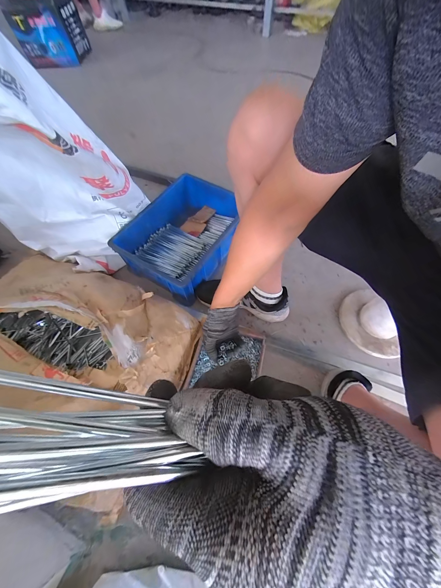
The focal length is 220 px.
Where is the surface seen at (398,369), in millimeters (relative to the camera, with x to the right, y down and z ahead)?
(499, 213, 626)

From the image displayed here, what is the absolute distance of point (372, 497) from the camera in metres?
0.072

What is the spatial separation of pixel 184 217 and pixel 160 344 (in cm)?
53.7

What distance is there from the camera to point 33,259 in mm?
765

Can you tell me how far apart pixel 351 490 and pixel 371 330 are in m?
0.701

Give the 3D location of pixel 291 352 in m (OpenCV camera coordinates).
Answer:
(0.209, 0.172, 0.656)

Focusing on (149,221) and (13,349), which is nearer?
(13,349)

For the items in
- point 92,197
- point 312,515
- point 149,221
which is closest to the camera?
point 312,515

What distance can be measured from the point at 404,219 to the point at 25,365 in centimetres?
76.8

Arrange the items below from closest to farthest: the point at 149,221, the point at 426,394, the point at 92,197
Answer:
the point at 426,394 → the point at 92,197 → the point at 149,221

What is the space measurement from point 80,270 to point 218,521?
78.7 centimetres

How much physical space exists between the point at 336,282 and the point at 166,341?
1.922 ft

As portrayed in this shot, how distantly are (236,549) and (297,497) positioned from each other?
0.081 ft

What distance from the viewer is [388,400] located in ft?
1.948

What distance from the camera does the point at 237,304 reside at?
0.498 meters

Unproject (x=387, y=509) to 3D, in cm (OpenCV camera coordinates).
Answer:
(5.3, 6.9, 7.1)

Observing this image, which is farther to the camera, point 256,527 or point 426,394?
point 426,394

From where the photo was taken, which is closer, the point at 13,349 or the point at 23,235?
the point at 13,349

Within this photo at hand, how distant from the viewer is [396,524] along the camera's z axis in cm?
7.0

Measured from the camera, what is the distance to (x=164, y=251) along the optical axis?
799 mm

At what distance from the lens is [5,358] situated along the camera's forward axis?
0.500 metres

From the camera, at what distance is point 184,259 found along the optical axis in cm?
76.0

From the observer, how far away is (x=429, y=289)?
0.318 metres
